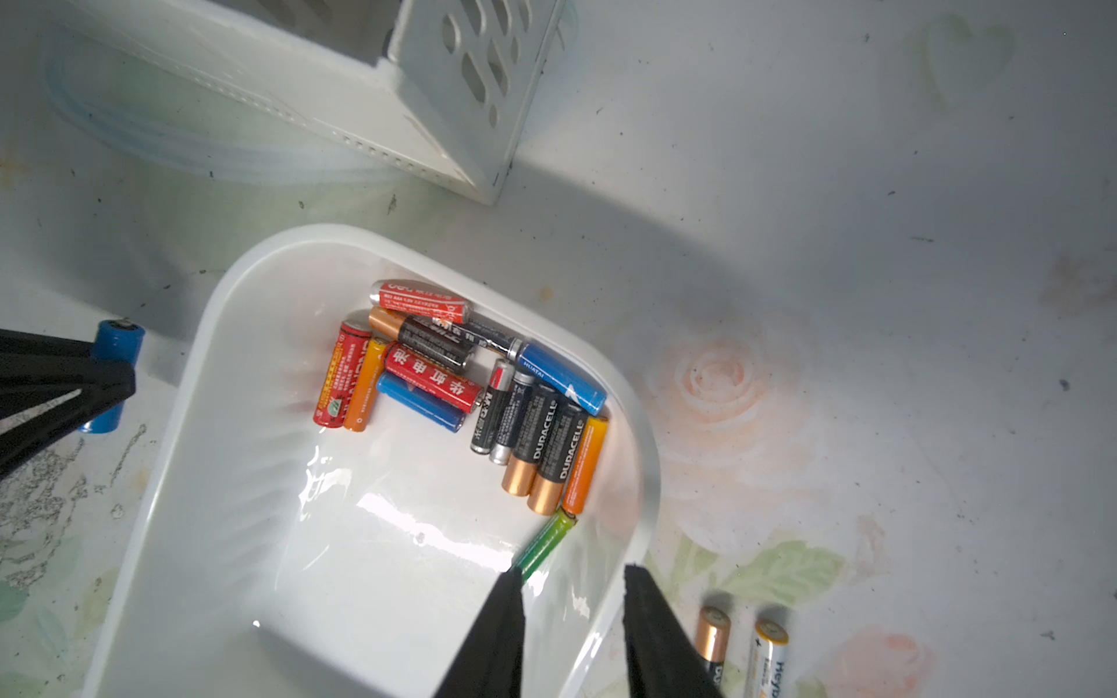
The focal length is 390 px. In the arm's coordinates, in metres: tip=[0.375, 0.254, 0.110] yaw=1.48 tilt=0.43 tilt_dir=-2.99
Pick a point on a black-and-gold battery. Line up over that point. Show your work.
Black-and-gold battery: at (564, 442)
Spot straight below the gripper: (583, 466)
Gap right in the image: about -0.009 m
Gap up in the image: about 0.011 m
Image right, in the arm's axes = (cos(yaw), sin(yaw)) = (cos(1.48), sin(1.48)) = (0.091, 0.996)
Image up, in the arm's axes = (-sin(yaw), cos(yaw)) = (-0.996, 0.091)
Move = gap right * image right + gap up * image up = -0.009 * (0.091, 0.996) + 0.011 * (-0.996, 0.091) = (-0.012, -0.008) m
Goal = tip + move = (0.375, 0.254) + (-0.012, -0.008) = (0.363, 0.246) m
Distance to move = sqrt((-0.012)^2 + (-0.008)^2) = 0.014 m
Lined up already (within 0.02 m)? 0.014 < 0.02, so yes
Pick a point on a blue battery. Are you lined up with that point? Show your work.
Blue battery: at (393, 386)
Spot straight below the gripper: (583, 466)
Gap right in the image: about -0.090 m
Gap up in the image: about 0.034 m
Image right, in the arm's axes = (cos(yaw), sin(yaw)) = (cos(1.48), sin(1.48)) = (0.091, 0.996)
Image up, in the arm's axes = (-sin(yaw), cos(yaw)) = (-0.996, 0.091)
Move = gap right * image right + gap up * image up = -0.090 * (0.091, 0.996) + 0.034 * (-0.996, 0.091) = (-0.042, -0.087) m
Goal = tip + move = (0.375, 0.254) + (-0.042, -0.087) = (0.333, 0.167) m
Distance to move = sqrt((-0.042)^2 + (-0.087)^2) = 0.097 m
Lined up (within 0.02 m)? 0.097 >= 0.02, so no
